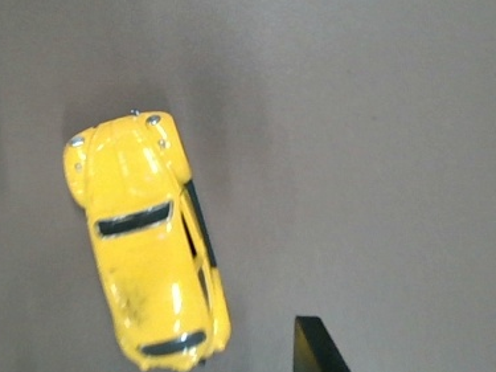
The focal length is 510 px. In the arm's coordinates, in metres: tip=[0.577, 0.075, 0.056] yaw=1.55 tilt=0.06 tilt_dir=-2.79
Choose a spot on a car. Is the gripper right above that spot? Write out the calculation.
Car: at (147, 240)
Where the gripper would land: (152, 300)
Error right in the image ~ -0.001 m
Error up in the image ~ 0.021 m
Image right, in the arm's axes = (cos(yaw), sin(yaw)) = (cos(1.55), sin(1.55)) = (0.021, 1.000)
Image up, in the arm's axes = (-sin(yaw), cos(yaw)) = (-1.000, 0.021)
Move = error right * image right + error up * image up = -0.001 * (0.021, 1.000) + 0.021 * (-1.000, 0.021) = (-0.021, -0.001) m
Goal = tip + move = (0.577, 0.075) + (-0.021, -0.001) = (0.556, 0.074) m
Distance to move = sqrt((-0.021)**2 + (-0.001)**2) = 0.021 m
Lined up (within 0.02 m)? 0.021 >= 0.02, so no
